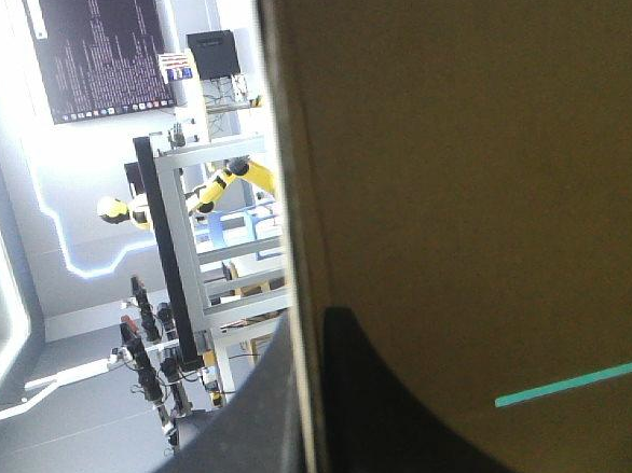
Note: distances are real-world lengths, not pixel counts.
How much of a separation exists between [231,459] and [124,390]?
4268 millimetres

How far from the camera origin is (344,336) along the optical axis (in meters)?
0.10

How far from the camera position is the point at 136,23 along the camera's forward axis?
4.32 m

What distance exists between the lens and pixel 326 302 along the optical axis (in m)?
0.14

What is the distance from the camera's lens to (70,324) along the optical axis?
483.4 cm

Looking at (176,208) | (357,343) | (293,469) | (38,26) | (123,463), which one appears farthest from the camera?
(38,26)

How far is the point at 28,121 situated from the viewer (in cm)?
432.4

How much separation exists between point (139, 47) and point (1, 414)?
288.8 cm

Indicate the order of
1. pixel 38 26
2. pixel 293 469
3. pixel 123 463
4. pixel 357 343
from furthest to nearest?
pixel 38 26 → pixel 123 463 → pixel 357 343 → pixel 293 469

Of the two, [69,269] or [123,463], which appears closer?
[123,463]

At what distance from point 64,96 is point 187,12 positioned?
1224 mm

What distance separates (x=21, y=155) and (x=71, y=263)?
1.00 m

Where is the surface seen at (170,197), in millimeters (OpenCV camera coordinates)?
(-365, -98, 1339)

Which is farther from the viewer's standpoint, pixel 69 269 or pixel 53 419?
pixel 69 269

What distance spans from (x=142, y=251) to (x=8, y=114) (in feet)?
5.07

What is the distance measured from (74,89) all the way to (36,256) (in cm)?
147.2

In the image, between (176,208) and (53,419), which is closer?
(176,208)

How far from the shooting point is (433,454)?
67mm

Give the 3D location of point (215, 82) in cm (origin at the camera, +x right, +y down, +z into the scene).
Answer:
(-68.4, -104.8, 357.0)

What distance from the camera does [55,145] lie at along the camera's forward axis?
4.42 meters

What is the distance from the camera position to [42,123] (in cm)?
435.7

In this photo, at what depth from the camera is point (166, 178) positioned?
1319 millimetres

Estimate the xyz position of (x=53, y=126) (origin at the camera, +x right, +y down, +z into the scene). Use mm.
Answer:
(-2166, -911, 4384)
